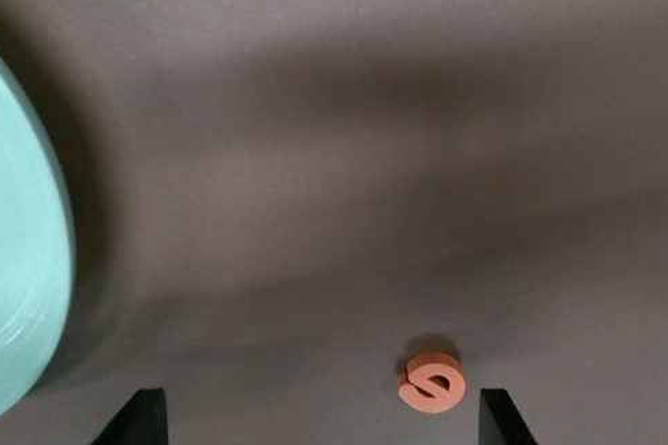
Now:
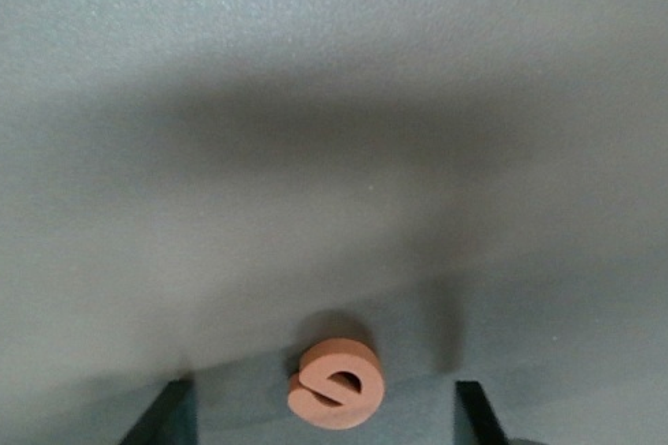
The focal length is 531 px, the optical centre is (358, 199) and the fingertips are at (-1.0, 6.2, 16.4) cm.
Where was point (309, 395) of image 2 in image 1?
[413, 388]
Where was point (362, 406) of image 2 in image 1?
[449, 398]
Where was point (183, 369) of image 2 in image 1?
[327, 362]
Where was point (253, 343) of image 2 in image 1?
[375, 350]
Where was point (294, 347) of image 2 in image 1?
[404, 355]
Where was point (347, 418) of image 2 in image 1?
[437, 405]
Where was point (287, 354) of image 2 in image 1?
[399, 359]
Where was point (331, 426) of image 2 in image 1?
[426, 410]
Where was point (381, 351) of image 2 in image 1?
[464, 362]
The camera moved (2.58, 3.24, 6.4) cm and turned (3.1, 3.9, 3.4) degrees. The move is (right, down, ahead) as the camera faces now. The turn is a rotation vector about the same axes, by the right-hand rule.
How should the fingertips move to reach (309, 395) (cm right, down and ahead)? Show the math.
Same point in image 1: (413, 388)
Lens distortion: small
Without the rotation = (413, 388) rotated by (-3.1, -3.9, -3.4) degrees = (390, 417)
Shift in x = 390 − 309 = 81 px
Pixels from centre = 390 − 358 = 32 px
Depth = (focal length × move right − pixels from centre × move ahead) / shift = (531 × 2.58 − 32 × 6.4) / 81 = (1369.98 − 204.8) / 81 = 1165.18 / 81 = 14.4 cm
Right of the camera = (x − centre x) × depth / focal length = (309 − 358) × 14.4 / 531 = -1.3 cm
Down from the camera = (y − centre y) × depth / focal length = (395 − 199) × 14.4 / 531 = 5.3 cm
From the fingertips = (right, down, depth) − fingertips = (-1.3, 5.3, 14.4) − (-1.0, 6.2, 16.4) = (-0.3, -0.9, -2.0) cm
If I closed now, would that point be between the fingertips? maybe
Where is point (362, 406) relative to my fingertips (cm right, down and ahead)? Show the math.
Same point in image 1: (449, 398)
Lens distortion: small
Without the rotation = (449, 398) rotated by (-3.1, -3.9, -3.4) degrees = (426, 424)
Shift in x = 426 − 362 = 64 px
Pixels from centre = 426 − 358 = 68 px
Depth = (focal length × move right − pixels from centre × move ahead) / shift = (531 × 2.58 − 68 × 6.4) / 64 = (1369.98 − 435.2) / 64 = 934.78 / 64 = 14.6 cm
Right of the camera = (x − centre x) × depth / focal length = (362 − 358) × 14.6 / 531 = 0.1 cm
Down from the camera = (y − centre y) × depth / focal length = (406 − 199) × 14.6 / 531 = 5.7 cm
From the fingertips = (right, down, depth) − fingertips = (0.1, 5.7, 14.6) − (-1.0, 6.2, 16.4) = (1.1, -0.5, -1.8) cm
If I closed now, would that point be between the fingertips? yes
